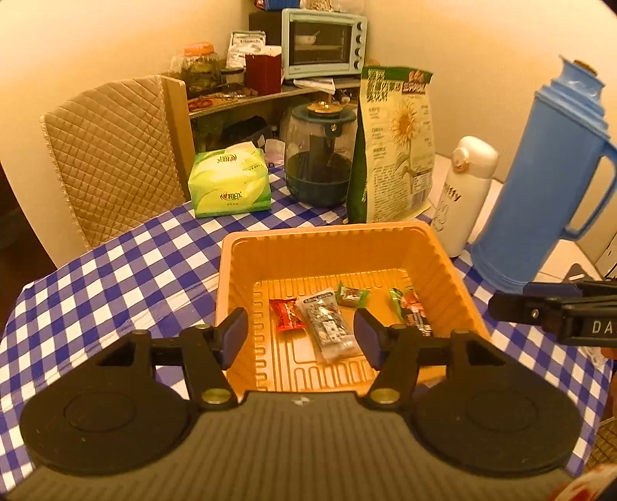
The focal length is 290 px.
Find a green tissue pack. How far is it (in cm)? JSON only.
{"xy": [230, 181], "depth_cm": 43.3}
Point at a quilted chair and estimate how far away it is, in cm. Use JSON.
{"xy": [112, 154], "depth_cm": 75.8}
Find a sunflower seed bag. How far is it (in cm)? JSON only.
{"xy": [397, 147], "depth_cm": 40.6}
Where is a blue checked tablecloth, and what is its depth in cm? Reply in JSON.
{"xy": [116, 278], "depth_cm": 36.5}
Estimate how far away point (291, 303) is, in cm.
33.3
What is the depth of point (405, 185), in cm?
44.3
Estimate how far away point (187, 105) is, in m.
0.724
